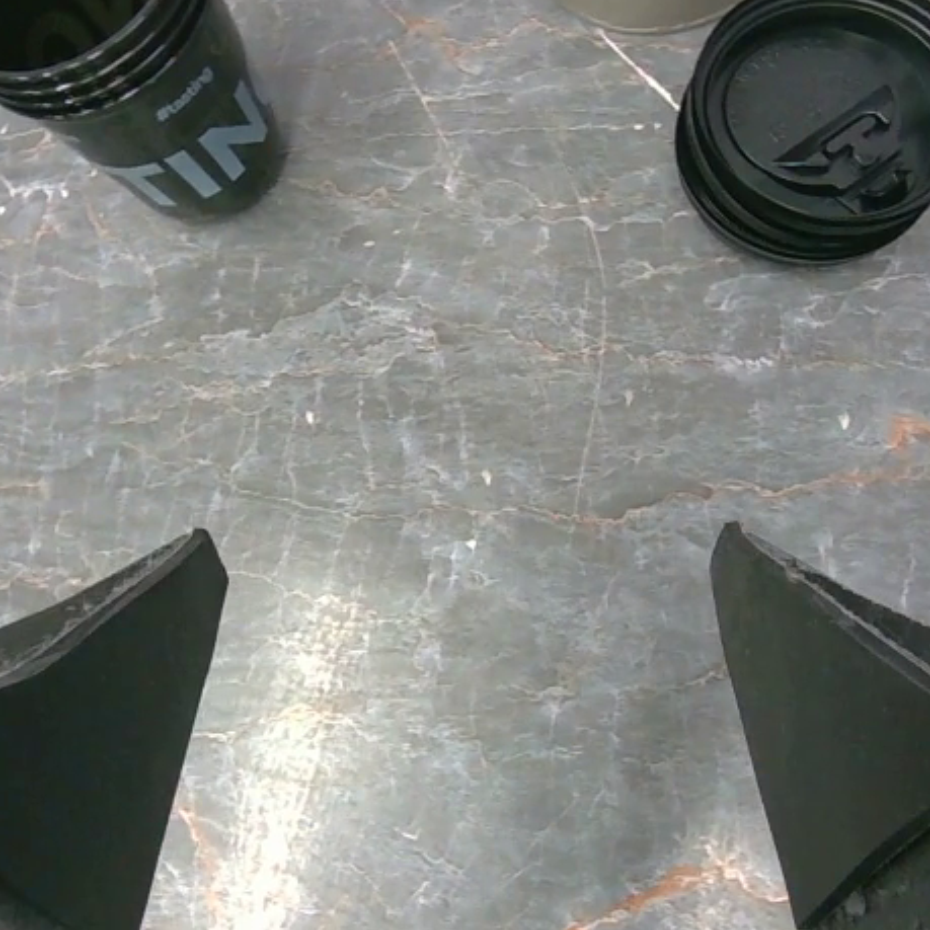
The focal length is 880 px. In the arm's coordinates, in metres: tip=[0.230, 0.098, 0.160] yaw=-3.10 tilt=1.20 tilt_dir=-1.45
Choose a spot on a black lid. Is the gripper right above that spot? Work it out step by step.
Black lid: at (833, 124)
Where the gripper would land: (557, 638)
Error right in the image ~ 0.100 m
Error up in the image ~ 0.161 m
Image right, in the arm's axes = (cos(yaw), sin(yaw)) = (cos(-3.10), sin(-3.10)) = (-0.999, -0.042)
Image up, in the arm's axes = (-sin(yaw), cos(yaw)) = (0.042, -0.999)
Move = error right * image right + error up * image up = 0.100 * (-0.999, -0.042) + 0.161 * (0.042, -0.999) = (-0.093, -0.165) m
Target = tip + move = (0.230, 0.098) + (-0.093, -0.165) = (0.137, -0.067) m
Distance to move = sqrt((-0.093)**2 + (-0.165)**2) = 0.189 m
Lined up (within 0.02 m)? 0.189 >= 0.02, so no
